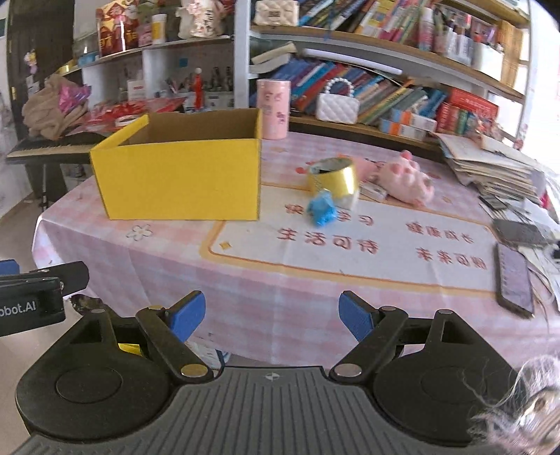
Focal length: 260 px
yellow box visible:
Yep
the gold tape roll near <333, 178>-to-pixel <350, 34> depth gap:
18 centimeters
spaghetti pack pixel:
Spaghetti pack not found
